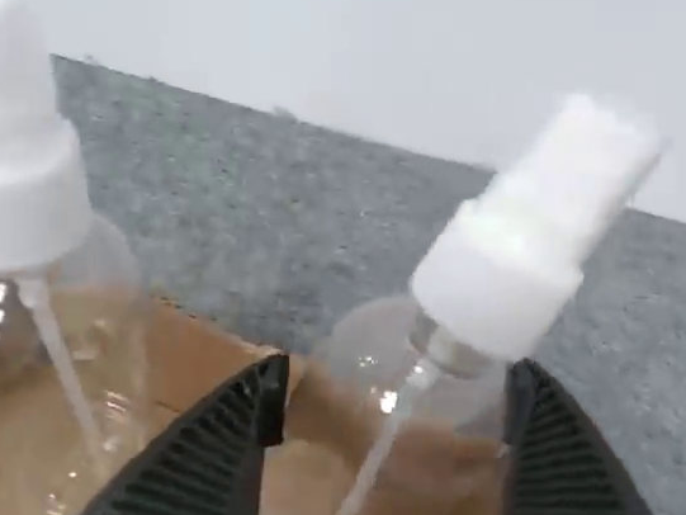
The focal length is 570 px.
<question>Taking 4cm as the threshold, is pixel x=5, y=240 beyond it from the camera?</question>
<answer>yes</answer>
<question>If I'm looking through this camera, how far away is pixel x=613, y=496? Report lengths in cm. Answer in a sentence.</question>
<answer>It's 8.3cm away.</answer>
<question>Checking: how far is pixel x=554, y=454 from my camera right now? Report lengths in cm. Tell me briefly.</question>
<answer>About 9.2cm from the camera.</answer>
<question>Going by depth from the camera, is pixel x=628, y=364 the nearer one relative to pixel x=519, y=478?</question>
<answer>no</answer>
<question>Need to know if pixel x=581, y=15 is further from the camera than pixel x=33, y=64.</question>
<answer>yes</answer>
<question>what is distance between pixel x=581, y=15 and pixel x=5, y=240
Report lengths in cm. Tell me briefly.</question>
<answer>Approximately 29.5cm.</answer>
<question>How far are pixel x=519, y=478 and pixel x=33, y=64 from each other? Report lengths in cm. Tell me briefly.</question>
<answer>Approximately 10.2cm.</answer>
